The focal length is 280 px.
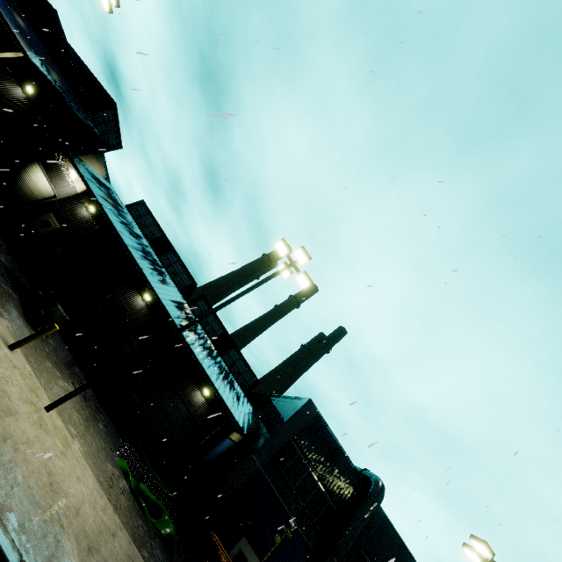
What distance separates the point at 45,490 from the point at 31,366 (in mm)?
5214

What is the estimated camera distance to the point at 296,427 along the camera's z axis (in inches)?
717

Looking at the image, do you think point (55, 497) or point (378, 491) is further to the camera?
point (378, 491)

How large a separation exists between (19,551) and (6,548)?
0.29m

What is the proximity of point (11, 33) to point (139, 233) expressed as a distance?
44.3 ft

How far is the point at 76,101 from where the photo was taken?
20.3 metres

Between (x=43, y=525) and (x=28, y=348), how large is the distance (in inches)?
285

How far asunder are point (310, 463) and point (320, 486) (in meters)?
1.49

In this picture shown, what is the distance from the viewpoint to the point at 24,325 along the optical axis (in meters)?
11.1

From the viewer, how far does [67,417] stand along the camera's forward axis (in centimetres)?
968

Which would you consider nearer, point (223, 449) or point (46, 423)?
point (46, 423)

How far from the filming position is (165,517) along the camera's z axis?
40.5 ft

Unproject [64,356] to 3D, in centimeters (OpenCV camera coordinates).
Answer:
(-1104, 383, 1434)

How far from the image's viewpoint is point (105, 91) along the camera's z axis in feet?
74.5

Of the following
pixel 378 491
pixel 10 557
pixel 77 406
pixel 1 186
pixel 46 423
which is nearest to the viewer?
pixel 10 557

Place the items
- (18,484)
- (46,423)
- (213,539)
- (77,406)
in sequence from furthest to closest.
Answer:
(77,406), (213,539), (46,423), (18,484)

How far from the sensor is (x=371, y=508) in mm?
17406

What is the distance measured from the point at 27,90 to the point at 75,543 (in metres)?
27.2

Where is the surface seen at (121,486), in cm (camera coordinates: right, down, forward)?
(-620, 798, 1093)

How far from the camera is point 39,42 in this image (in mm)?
20547

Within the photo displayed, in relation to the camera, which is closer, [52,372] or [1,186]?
[52,372]

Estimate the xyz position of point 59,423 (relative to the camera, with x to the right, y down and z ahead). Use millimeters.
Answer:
(-6528, 4201, 8273)

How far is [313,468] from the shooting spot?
18.0m
